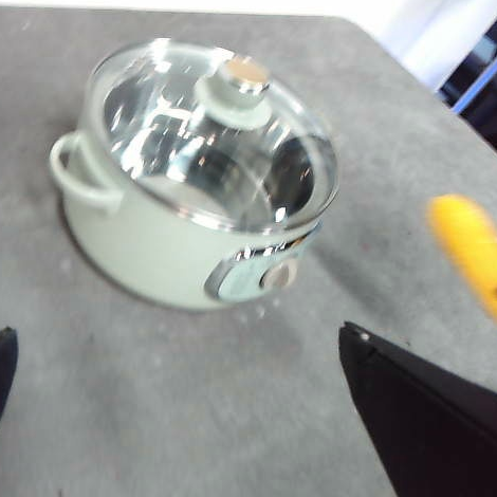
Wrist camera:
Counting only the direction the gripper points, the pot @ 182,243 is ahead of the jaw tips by 9 in.
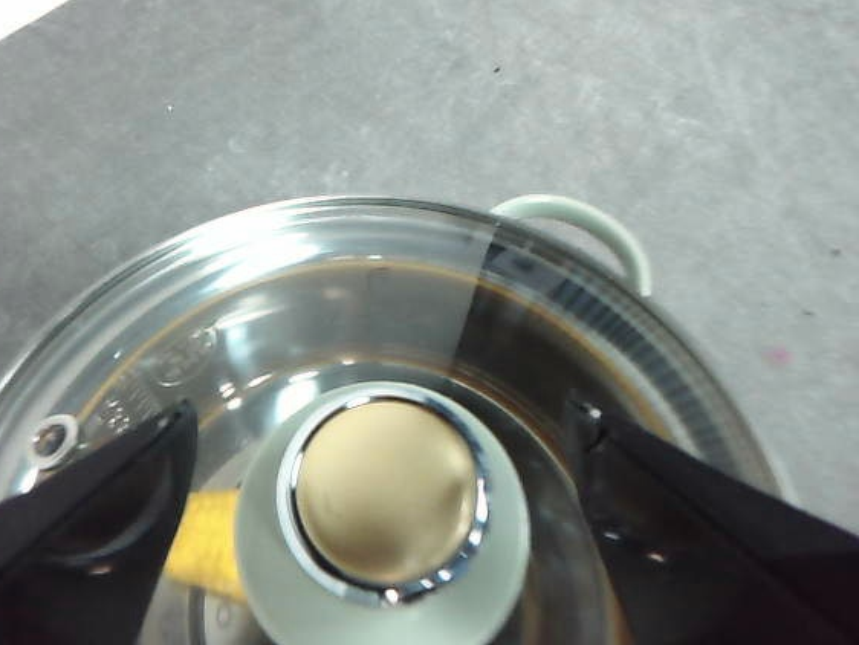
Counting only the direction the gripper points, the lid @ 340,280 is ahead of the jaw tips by 5 in.
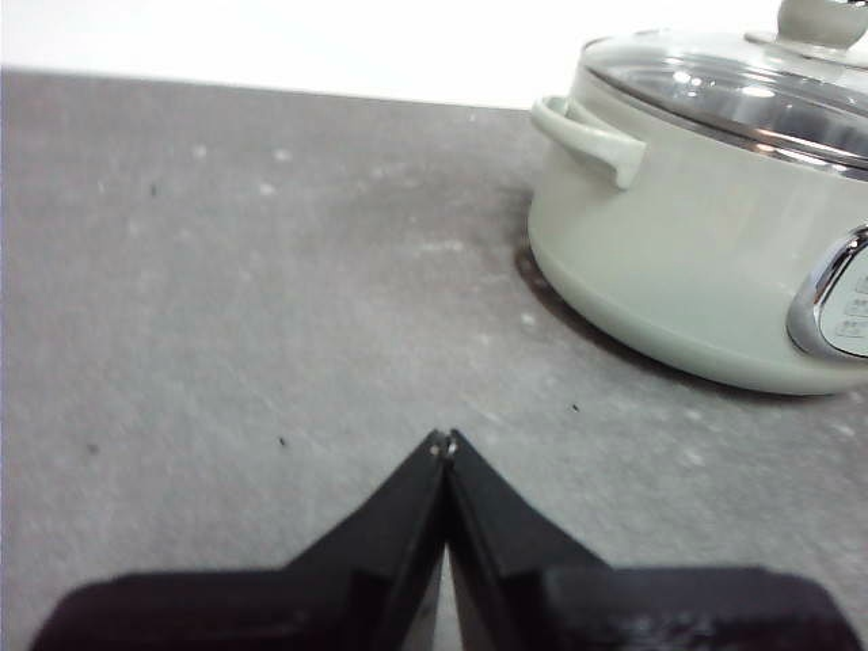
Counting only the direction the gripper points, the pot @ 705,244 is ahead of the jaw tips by 7 in.
